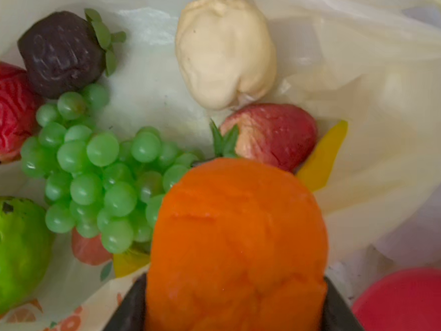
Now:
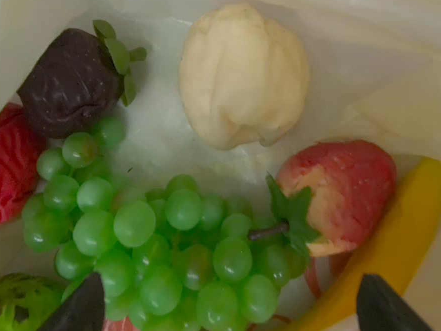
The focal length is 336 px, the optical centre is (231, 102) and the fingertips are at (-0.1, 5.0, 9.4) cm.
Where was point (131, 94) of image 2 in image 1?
[112, 66]
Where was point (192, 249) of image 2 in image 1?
[148, 173]
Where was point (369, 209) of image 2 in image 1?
[287, 150]
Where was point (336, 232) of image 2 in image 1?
[256, 160]
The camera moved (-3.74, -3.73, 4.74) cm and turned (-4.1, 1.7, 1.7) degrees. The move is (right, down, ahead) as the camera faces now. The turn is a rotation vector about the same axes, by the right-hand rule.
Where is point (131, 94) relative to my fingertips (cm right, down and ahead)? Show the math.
In image 1: (112, 66)
Lens distortion: small
Without the rotation = (112, 66) rotated by (4.1, -1.7, -1.7) degrees = (98, 45)
Disparity in y = 45 - 94 = -49 px
Pixels from centre = 45 - 102 = -57 px
Depth = (focal length * move down - pixels from centre * move ahead) / disparity = (336 * (-3.73) - (-57) * 4.74) / (-49) = (-1253.28 - (-270.18)) / (-49) = -983.1 / (-49) = 20.1 cm
Right of the camera = (x - centre x) * depth / focal length = (131 - 231) * 20.1 / 336 = -6.0 cm
Down from the camera = (y - centre y) * depth / focal length = (94 - 102) * 20.1 / 336 = -0.5 cm
From the fingertips = (right, down, depth) - fingertips = (-6.0, -0.5, 20.1) - (-0.1, 5.0, 9.4) = (-5.9, -5.5, 10.7) cm
Between the fingers? no
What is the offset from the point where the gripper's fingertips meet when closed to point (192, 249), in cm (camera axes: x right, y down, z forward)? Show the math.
In image 1: (148, 173)
Lens distortion: small
Without the rotation = (148, 173) rotated by (4.1, -1.7, -1.7) degrees = (140, 151)
Disparity in y = 151 - 249 = -98 px
Pixels from centre = 151 - 102 = 49 px
Depth = (focal length * move down - pixels from centre * move ahead) / disparity = (336 * (-3.73) - 49 * 4.74) / (-98) = (-1253.28 - 232.26) / (-98) = -1485.54 / (-98) = 15.2 cm
Right of the camera ~ -1.8 cm
Down from the camera ~ 6.1 cm
From the fingertips = (right, down, depth) - fingertips = (-1.8, 6.1, 15.2) - (-0.1, 5.0, 9.4) = (-1.7, 1.1, 5.8) cm
Between the fingers? no
